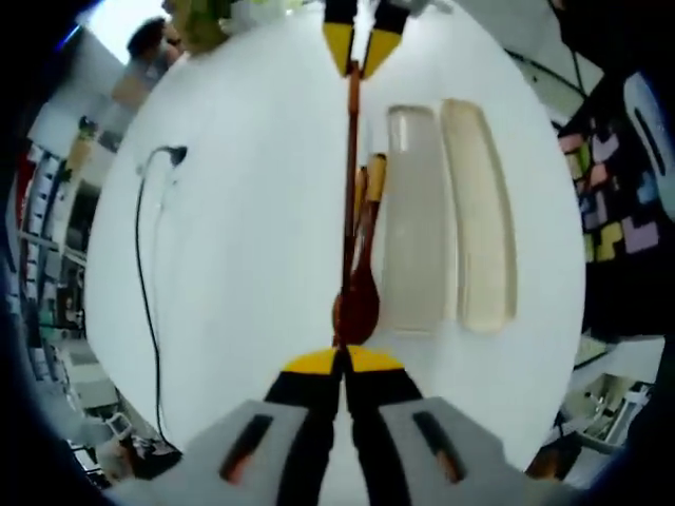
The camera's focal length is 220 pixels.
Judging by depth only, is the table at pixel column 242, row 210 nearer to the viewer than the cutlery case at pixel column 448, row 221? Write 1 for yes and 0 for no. 0
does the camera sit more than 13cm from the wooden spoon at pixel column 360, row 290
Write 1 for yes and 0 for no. 1
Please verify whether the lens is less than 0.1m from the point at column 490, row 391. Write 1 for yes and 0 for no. 0
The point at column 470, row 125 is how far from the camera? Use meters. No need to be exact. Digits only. 0.20
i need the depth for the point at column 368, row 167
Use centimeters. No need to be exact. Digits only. 21
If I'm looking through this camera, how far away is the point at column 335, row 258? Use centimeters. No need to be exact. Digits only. 20
